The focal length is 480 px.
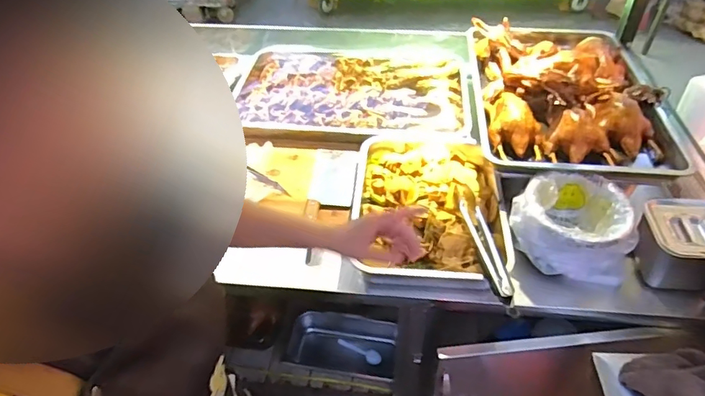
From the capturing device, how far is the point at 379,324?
4.850ft

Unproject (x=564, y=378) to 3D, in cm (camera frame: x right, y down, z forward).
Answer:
(56.8, 48.2, 127.7)

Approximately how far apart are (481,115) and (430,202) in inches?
9.26

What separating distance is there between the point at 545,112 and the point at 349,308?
0.750 meters

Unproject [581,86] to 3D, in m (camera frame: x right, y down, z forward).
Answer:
(0.504, -0.245, 1.048)

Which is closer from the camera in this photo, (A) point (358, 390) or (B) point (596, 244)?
(B) point (596, 244)

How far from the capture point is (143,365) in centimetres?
41.0

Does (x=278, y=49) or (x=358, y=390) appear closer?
(x=358, y=390)

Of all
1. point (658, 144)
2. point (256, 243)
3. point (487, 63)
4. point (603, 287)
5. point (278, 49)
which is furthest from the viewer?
point (278, 49)

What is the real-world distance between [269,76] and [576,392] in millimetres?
1215

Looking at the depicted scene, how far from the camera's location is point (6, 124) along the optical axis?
0.365 meters

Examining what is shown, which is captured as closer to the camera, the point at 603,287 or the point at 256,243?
the point at 256,243

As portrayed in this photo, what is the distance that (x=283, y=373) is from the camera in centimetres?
130.7

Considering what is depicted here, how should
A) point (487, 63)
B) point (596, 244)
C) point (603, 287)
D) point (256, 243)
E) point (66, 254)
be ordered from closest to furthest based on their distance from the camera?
point (66, 254), point (256, 243), point (596, 244), point (603, 287), point (487, 63)

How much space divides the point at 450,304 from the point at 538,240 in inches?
7.83

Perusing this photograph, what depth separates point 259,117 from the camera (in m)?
1.242

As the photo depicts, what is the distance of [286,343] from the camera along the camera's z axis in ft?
4.420

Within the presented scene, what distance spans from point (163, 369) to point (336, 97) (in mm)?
960

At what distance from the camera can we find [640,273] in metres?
0.881

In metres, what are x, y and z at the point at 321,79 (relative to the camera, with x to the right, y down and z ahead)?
(-0.086, -0.333, 1.355)

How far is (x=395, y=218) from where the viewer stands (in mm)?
663

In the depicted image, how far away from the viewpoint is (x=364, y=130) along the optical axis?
3.888 ft

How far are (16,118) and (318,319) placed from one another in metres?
1.133
